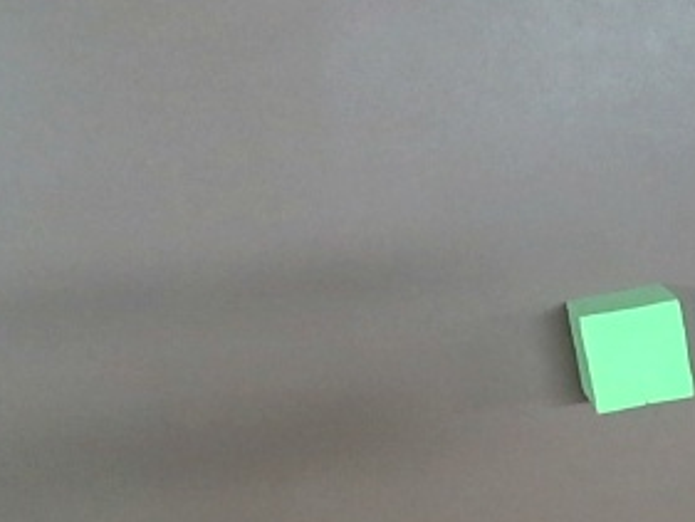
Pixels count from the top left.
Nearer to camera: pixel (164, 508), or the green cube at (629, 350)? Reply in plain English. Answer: Should be the green cube at (629, 350).
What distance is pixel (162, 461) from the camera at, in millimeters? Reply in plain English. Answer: About 648 mm.
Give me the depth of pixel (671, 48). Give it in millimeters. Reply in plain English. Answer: Roughly 563 mm.
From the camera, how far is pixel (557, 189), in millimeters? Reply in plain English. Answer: About 585 mm.
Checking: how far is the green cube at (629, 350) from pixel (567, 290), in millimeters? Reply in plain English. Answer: The distance is about 70 mm.
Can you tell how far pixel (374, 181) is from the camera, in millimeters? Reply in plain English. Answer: 601 mm or so.
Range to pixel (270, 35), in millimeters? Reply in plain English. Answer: Approximately 598 mm.
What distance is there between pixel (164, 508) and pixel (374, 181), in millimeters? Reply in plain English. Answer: Roughly 259 mm.
